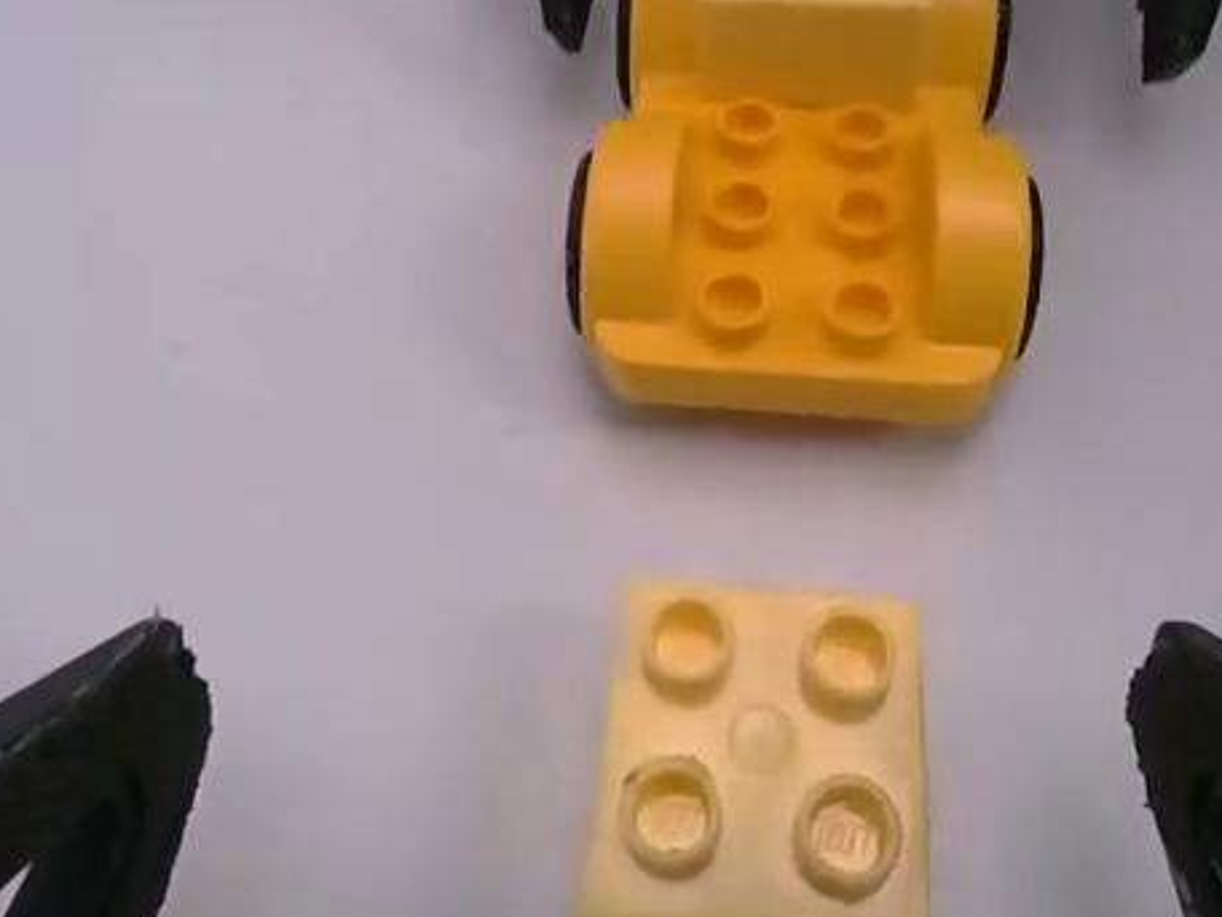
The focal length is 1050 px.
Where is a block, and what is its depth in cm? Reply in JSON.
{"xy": [765, 773], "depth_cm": 9.8}
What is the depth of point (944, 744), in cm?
12.1
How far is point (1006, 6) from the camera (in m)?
0.171
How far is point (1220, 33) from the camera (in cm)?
19.5
